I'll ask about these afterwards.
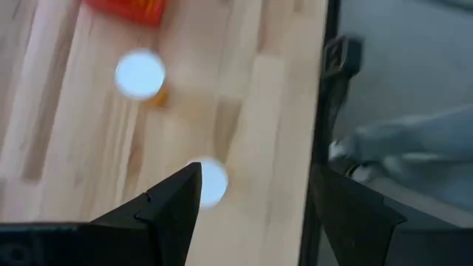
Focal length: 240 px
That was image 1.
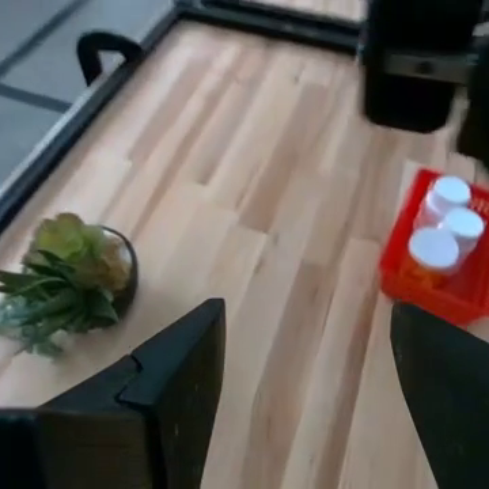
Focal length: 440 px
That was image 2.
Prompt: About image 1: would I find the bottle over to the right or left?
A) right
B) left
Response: B)

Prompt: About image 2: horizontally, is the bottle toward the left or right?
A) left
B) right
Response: B)

